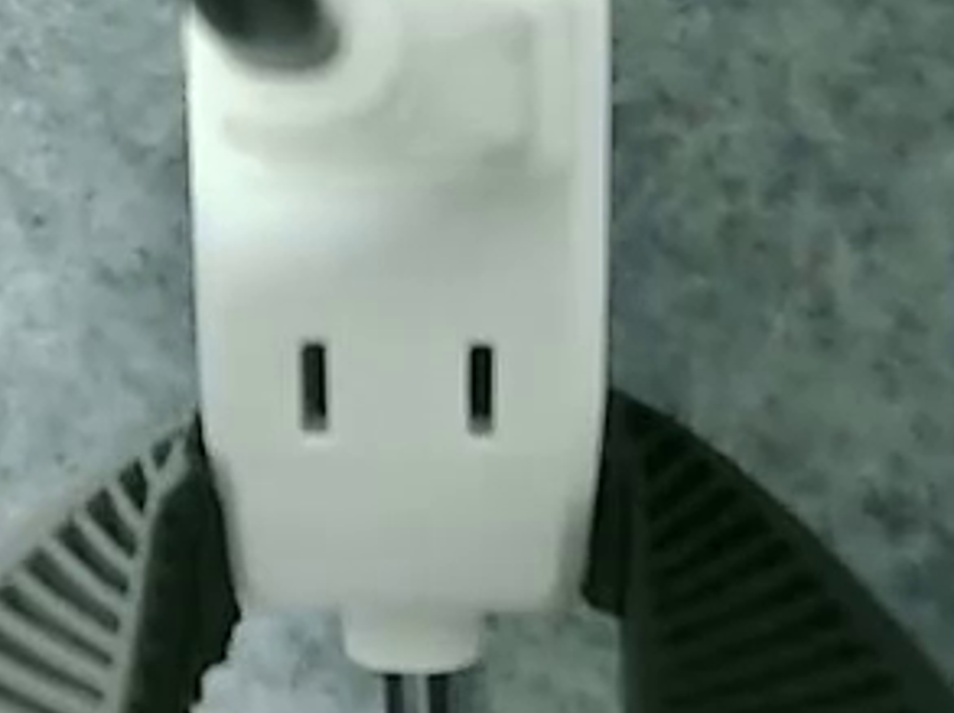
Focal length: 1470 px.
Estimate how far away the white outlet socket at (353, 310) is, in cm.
10.4
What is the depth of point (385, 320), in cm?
10.4
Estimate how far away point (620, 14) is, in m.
0.132
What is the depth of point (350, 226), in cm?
10.3
